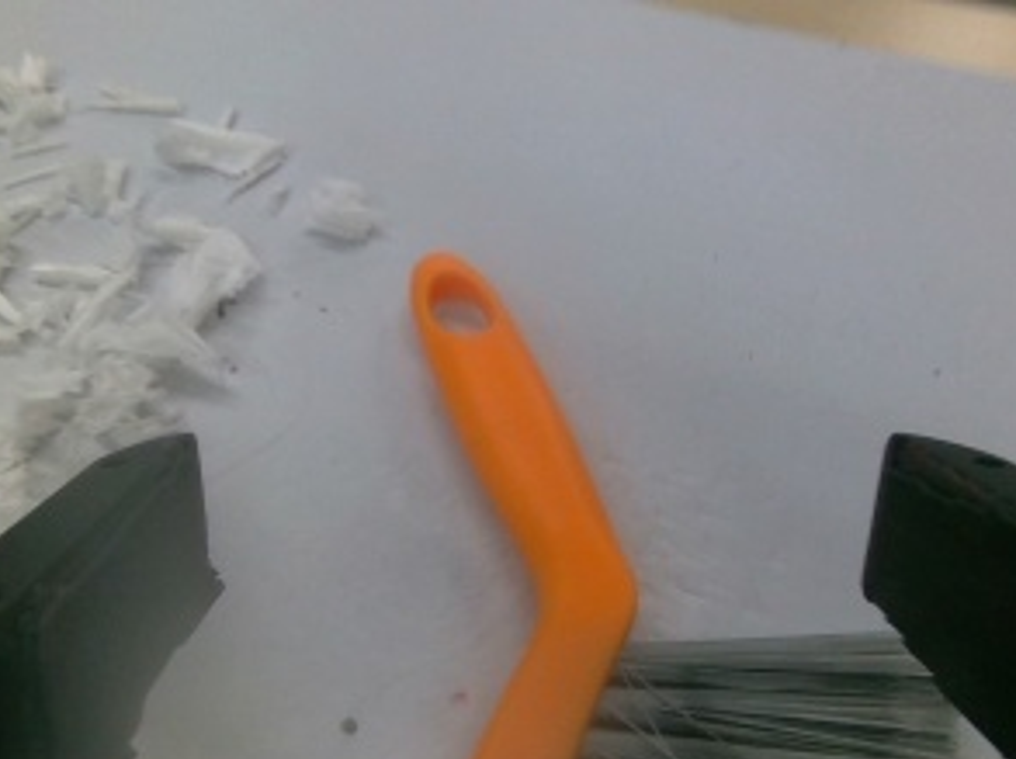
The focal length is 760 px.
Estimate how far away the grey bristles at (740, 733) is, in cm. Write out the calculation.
Real span ≈ 6.8 cm
Edges: (587, 733), (955, 733)
Span in pixels = 955 - 587 = 368 px
Distance = focal length * real span / span in pixels = 760 * 6.8 / 368 = 14.0 cm
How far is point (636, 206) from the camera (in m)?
0.232
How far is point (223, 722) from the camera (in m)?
0.147
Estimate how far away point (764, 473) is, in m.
0.175
